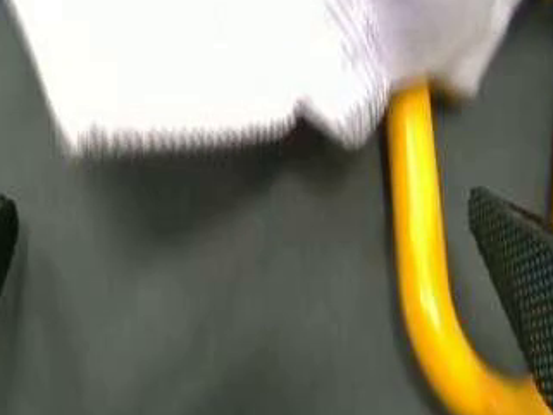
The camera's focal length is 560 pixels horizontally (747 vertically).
(1) Find the distance between pixel 2,391 and the camera. Report lengths in cm.
Solution: 12.9 cm
(2) Tell me the distance between the camera and pixel 181,312. Report lengths in cm.
Solution: 14.3 cm
(3) Is the camera more than 23 cm away from pixel 471,207? True or false?
Solution: False
(4) What depth does the camera see pixel 40,390 at (cm)?
Solution: 13.1 cm
(5) What is the distance between pixel 212,405 and pixel 181,312, measured point to point (cm)?
Solution: 1.9 cm
